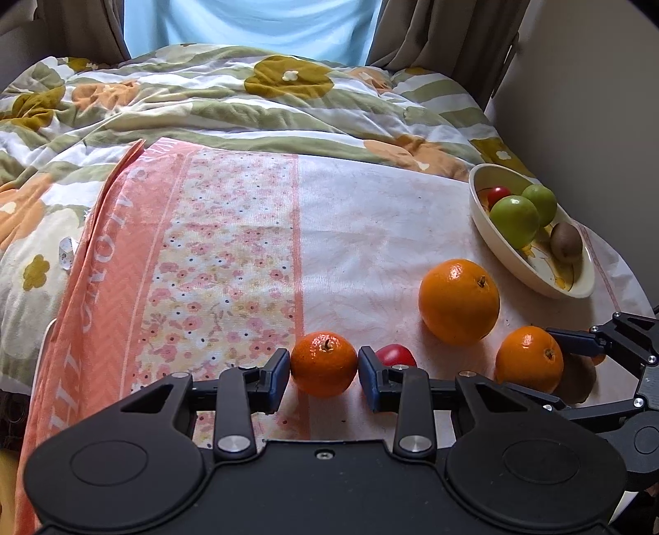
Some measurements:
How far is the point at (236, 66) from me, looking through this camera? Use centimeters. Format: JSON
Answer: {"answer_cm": 79.1}
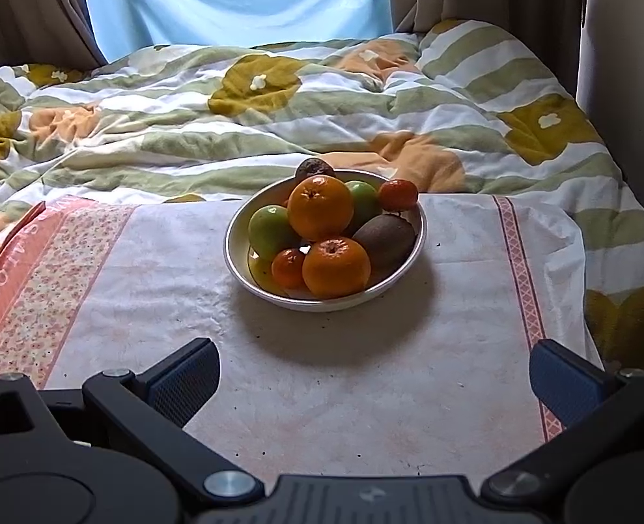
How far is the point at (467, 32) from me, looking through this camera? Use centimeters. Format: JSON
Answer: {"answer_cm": 112.0}
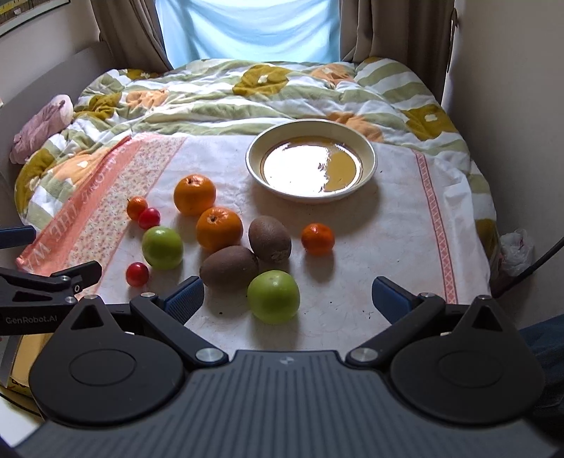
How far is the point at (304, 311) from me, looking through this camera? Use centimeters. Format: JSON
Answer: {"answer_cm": 26.6}
